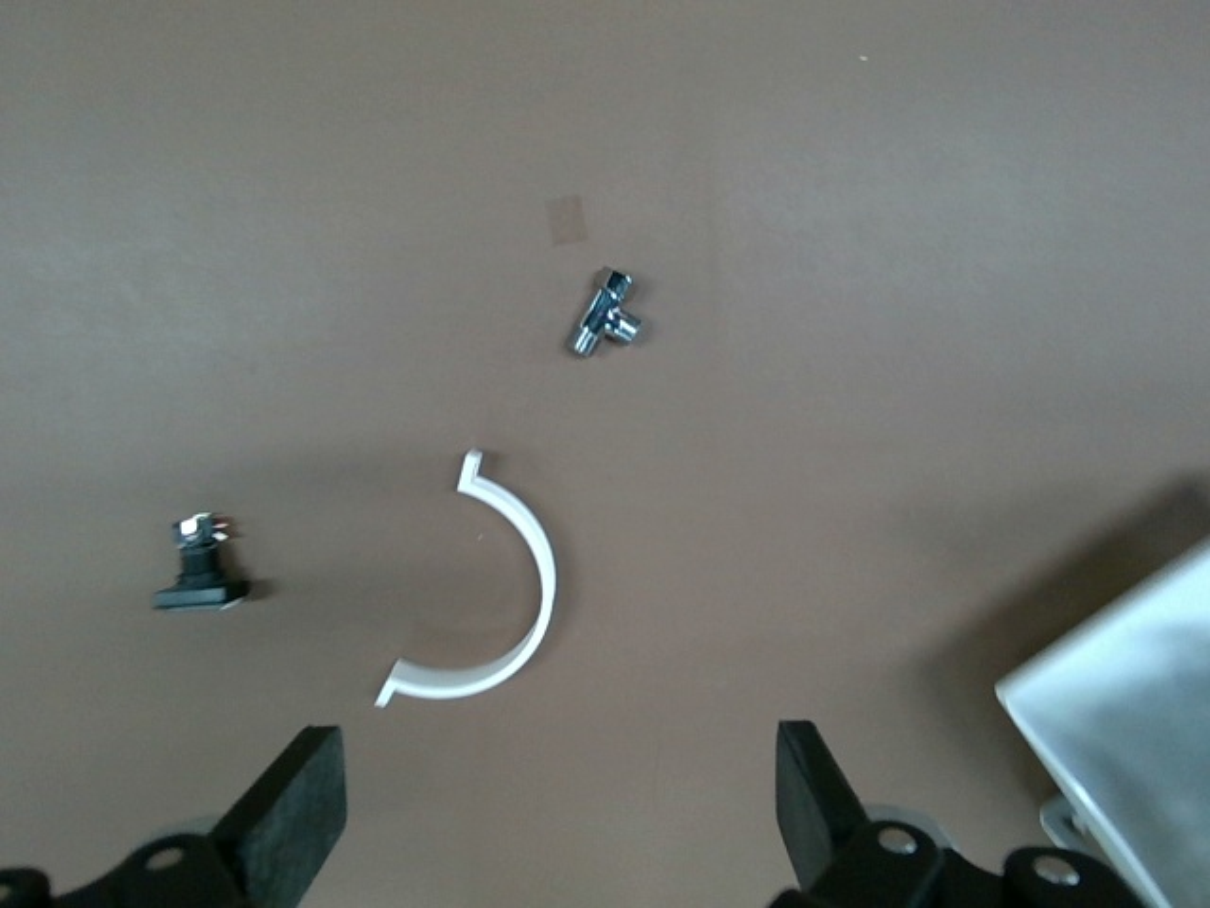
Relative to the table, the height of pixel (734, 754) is 0.0 cm.
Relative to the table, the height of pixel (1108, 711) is 2.9 cm.
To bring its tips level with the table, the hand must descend 35.0 cm.
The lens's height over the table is 50.0 cm.
